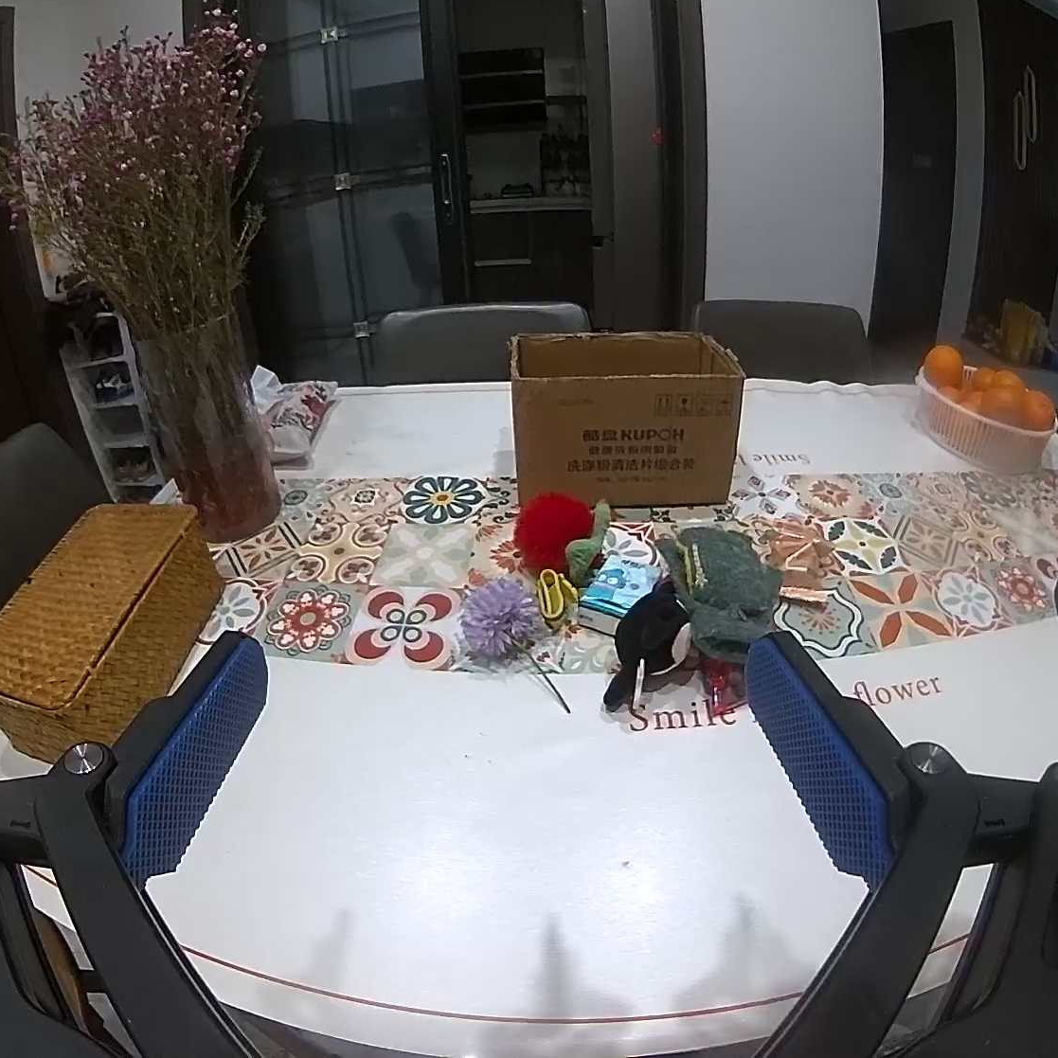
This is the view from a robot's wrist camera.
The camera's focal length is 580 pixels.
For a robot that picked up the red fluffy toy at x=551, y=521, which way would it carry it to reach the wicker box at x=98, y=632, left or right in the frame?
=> left
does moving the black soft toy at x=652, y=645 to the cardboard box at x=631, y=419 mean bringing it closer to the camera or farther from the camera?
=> farther
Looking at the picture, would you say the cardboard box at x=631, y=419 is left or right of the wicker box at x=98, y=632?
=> right
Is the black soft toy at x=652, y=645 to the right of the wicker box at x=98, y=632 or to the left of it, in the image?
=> right
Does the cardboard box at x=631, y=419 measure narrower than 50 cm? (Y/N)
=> Y
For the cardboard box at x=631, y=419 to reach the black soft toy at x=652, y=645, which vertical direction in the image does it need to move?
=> down
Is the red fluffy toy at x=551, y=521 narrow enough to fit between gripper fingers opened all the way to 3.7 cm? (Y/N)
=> N
